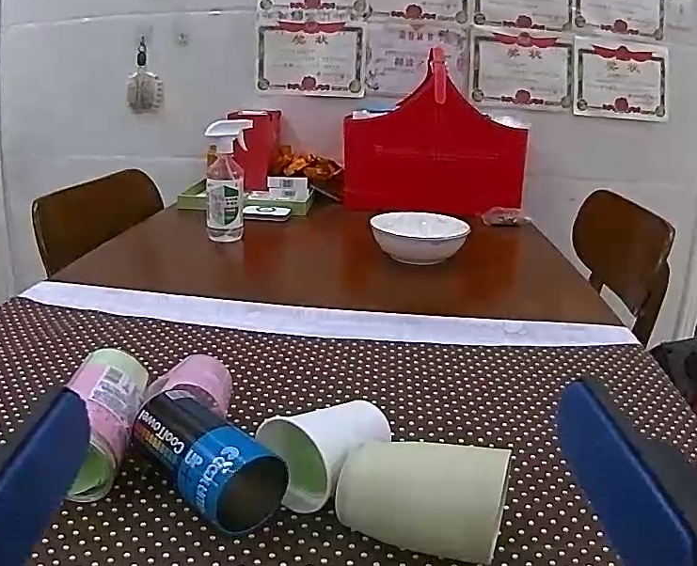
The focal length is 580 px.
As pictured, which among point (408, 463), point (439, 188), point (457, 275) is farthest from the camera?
point (439, 188)

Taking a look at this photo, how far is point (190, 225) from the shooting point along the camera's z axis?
1.143m

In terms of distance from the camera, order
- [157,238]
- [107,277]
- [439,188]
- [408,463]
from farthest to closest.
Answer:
[439,188] → [157,238] → [107,277] → [408,463]

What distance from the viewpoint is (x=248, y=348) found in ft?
2.136

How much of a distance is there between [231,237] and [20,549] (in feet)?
3.224

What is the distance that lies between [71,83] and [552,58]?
4.402ft

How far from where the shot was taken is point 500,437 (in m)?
0.498

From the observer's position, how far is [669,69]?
4.362 ft

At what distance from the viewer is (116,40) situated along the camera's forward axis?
4.671 ft

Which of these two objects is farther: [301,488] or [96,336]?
[96,336]

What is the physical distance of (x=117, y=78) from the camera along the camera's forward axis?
4.789 feet

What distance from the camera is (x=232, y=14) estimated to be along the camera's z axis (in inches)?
54.37

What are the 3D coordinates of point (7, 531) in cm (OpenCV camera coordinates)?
(-5.5, 4.3, 7.7)

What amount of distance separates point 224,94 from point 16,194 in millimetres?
771

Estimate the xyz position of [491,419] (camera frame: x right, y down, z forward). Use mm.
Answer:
(134, 130, 527)

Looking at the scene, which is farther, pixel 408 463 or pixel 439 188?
pixel 439 188

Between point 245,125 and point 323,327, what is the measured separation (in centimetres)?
49.7

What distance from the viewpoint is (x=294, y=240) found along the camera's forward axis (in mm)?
1075

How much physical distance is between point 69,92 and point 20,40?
0.824ft

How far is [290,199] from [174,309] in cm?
62.0

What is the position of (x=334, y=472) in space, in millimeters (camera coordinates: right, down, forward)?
(-9, 129, 382)

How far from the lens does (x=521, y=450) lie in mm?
480

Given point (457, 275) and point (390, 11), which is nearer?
point (457, 275)
